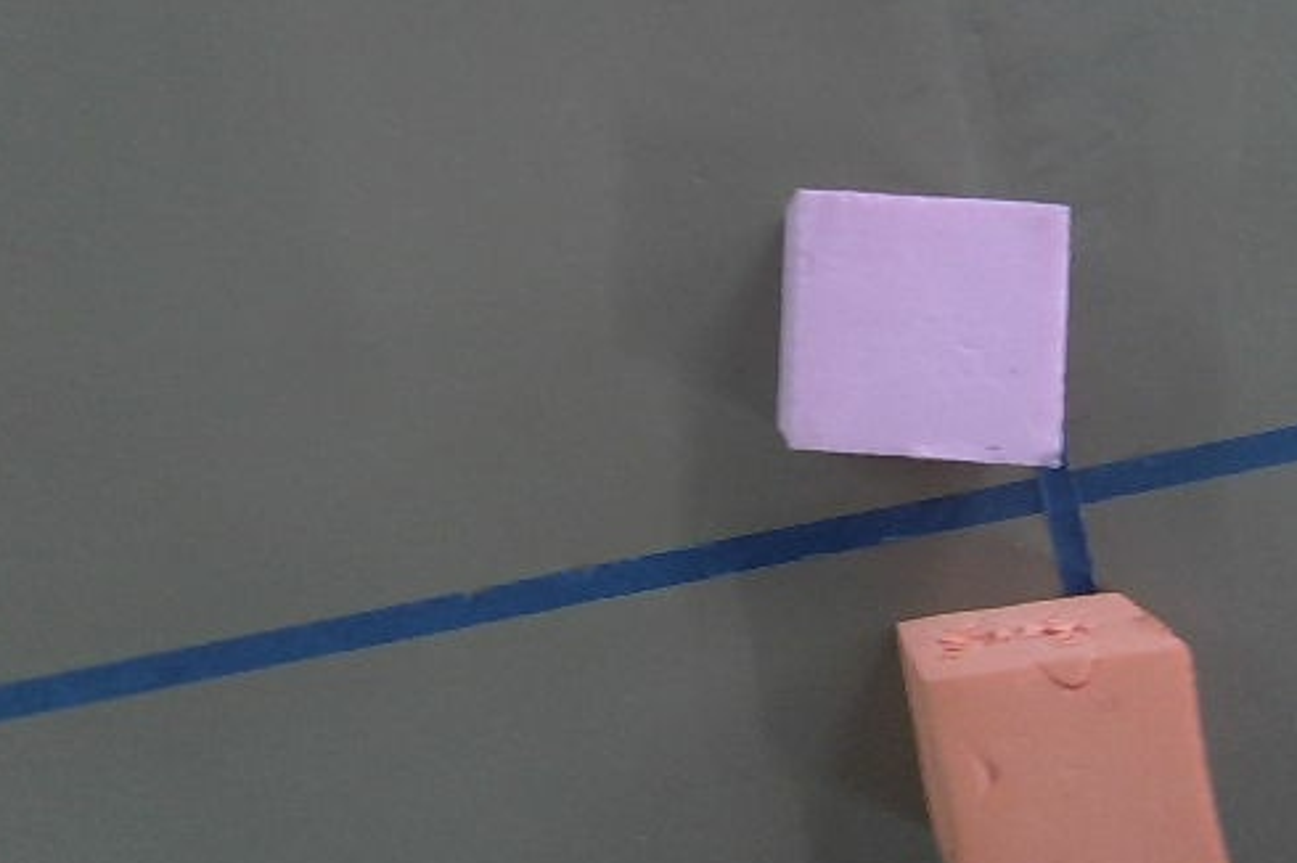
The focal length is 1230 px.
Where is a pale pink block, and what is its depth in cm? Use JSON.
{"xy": [922, 297], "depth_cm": 28.1}
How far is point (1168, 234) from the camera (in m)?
0.341
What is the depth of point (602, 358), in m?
0.341
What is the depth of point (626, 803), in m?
0.340
